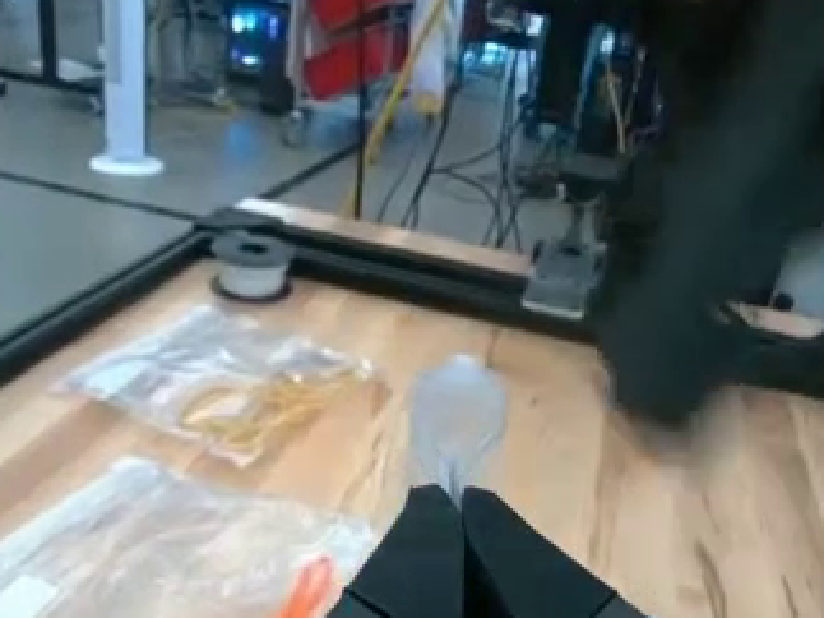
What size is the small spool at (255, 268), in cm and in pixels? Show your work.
True span ≈ 5.3 cm
Edges: (220, 268), (286, 268)
Apparent span = 286 - 220 = 66 px
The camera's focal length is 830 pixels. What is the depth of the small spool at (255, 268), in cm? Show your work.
Distance from the camera = focal length · true span / apparent span = 830 · 5.3 / 66 = 66.7 cm
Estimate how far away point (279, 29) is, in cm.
420.2
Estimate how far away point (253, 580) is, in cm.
38.6
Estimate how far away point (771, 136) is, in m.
0.151
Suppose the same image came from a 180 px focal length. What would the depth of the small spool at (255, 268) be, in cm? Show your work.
Distance from the camera = focal length · true span / apparent span = 180 · 5.3 / 66 = 14.5 cm
